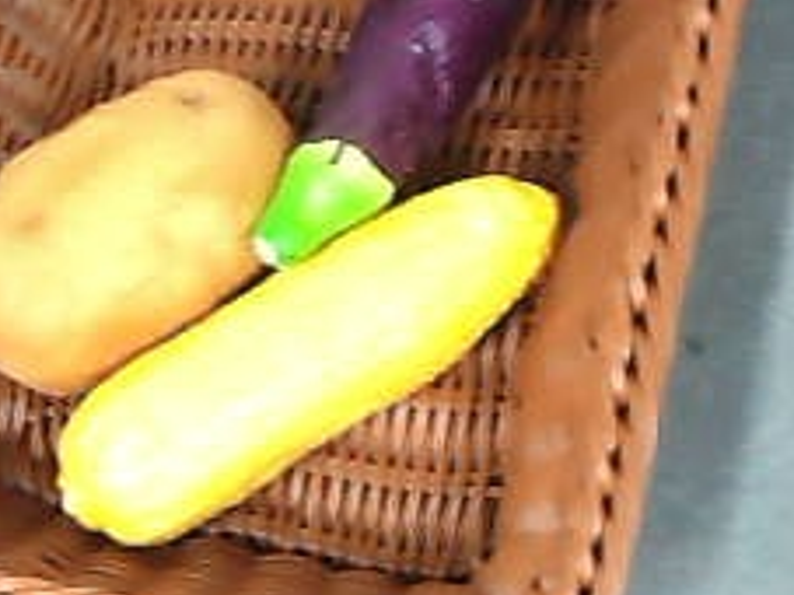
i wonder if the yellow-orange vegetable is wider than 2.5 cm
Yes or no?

Yes

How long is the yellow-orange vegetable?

13.5 cm

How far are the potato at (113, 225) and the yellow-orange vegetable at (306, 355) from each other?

5.2 cm

